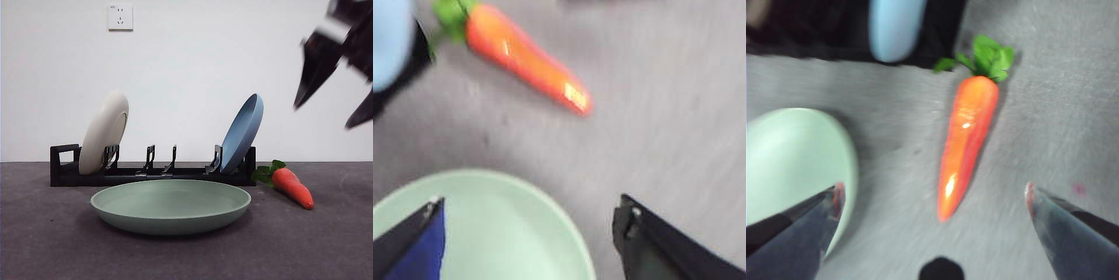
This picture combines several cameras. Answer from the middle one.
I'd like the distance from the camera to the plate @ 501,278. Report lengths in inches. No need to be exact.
approx. 15 inches

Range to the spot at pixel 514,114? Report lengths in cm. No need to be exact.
approx. 45 centimeters

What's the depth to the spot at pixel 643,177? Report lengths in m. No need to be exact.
approx. 0.41 meters

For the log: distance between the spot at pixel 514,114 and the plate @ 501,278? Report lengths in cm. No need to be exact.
approx. 14 centimeters

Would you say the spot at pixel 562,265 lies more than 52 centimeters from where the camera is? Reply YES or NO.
NO

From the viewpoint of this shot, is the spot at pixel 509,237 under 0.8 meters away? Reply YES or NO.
YES

